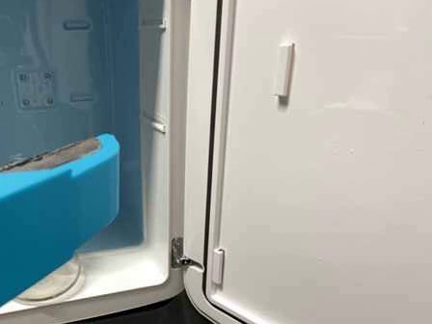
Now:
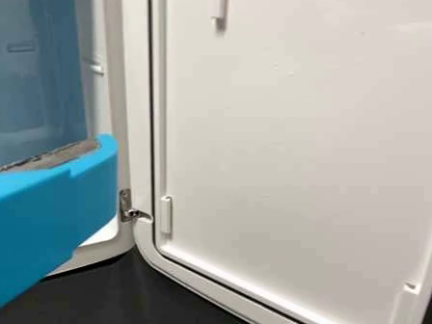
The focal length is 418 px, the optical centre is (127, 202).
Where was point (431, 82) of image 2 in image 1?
out of view
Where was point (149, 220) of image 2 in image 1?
[201, 269]
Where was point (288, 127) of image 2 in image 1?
[348, 200]
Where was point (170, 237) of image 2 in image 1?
[220, 287]
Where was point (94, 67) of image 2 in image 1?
[155, 124]
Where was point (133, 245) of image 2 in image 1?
[182, 291]
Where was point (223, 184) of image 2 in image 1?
[278, 244]
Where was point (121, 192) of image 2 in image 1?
[174, 240]
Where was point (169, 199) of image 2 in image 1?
[221, 251]
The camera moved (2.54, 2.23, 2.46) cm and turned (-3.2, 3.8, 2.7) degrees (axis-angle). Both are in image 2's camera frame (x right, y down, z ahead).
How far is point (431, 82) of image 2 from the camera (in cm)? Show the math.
Match in image 1: out of view, so can't triangulate
Estimated depth ≈ 19.9 cm
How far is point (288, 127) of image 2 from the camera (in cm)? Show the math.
Match in image 1: (348, 200)
Lens distortion: small
Without the rotation = (348, 200) rotated by (3.2, -3.8, -2.7) degrees = (313, 168)
Shift in y = 168 - 127 = 41 px
Pixels from centre = 168 - 202 = -34 px
Depth = (focal length × move down - pixels from centre × move ahead) / shift = (418 × 2.23 - (-34) × 2.46) / 41 = (932.14 - (-83.64)) / 41 = 1015.78 / 41 = 24.8 cm
